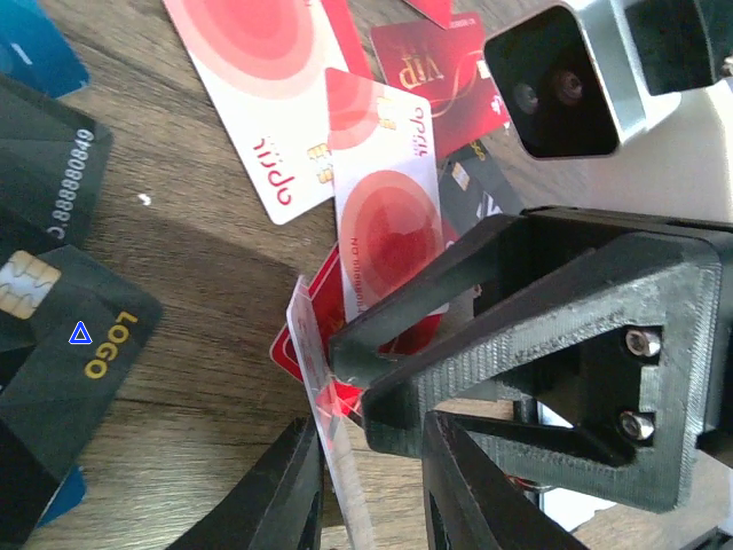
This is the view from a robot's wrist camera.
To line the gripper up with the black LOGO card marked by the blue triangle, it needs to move 6.1 cm to the left.
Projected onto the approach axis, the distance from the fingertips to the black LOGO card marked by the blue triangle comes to 0.7 cm.
